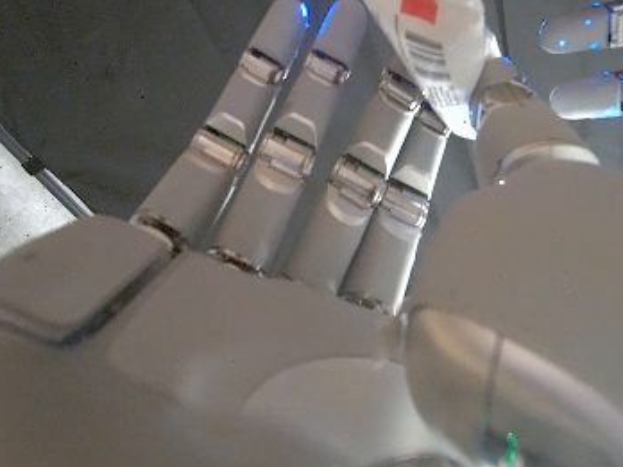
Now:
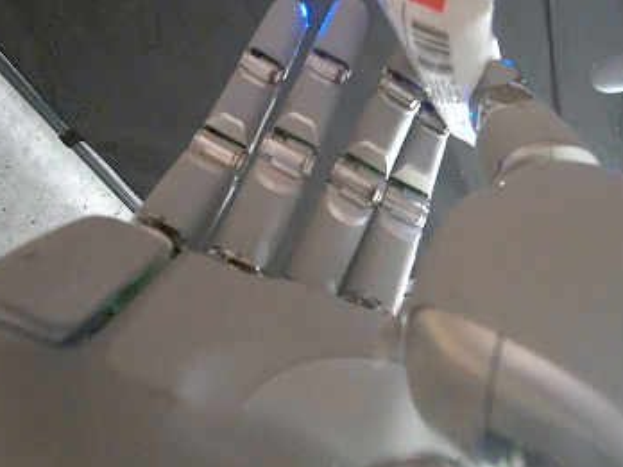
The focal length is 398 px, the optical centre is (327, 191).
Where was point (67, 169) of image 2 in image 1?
[30, 197]
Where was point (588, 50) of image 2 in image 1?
[545, 79]
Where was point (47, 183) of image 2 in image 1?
[8, 212]
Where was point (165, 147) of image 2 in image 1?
[133, 173]
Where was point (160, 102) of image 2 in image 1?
[126, 130]
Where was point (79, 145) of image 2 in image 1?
[43, 173]
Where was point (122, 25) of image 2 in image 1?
[86, 54]
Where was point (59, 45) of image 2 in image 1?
[21, 73]
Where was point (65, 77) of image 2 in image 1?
[27, 105]
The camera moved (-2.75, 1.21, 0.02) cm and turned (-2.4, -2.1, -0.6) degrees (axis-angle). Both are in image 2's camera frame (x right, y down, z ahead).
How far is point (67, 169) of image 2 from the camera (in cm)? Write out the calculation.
In image 1: (30, 197)
Lens distortion: small
With the camera's turn undone = (30, 197) rotated by (2.4, 2.1, 0.6) degrees = (52, 177)
Parallax in x = 52 - 67 = -15 px
Pixels from centre = 52 - 327 = -275 px
Depth = (focal length * move right - pixels from centre * move ahead) / parallax = (398 * (-2.75) - (-275) * 0.02) / (-15) = (-1094.5 - (-5.5)) / (-15) = -1089 / (-15) = 72.6 cm
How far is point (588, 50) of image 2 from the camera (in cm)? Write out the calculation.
In image 1: (545, 79)
Lens distortion: small, but non-square pixels can throw off triangulation
Depth ≈ 57.2 cm
